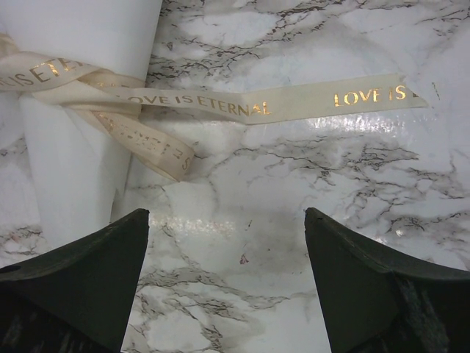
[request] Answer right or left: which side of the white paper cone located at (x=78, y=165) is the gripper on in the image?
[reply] right
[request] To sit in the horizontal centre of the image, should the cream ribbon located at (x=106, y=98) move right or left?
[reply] right
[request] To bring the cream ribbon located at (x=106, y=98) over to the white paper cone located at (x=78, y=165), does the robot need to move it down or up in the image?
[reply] down
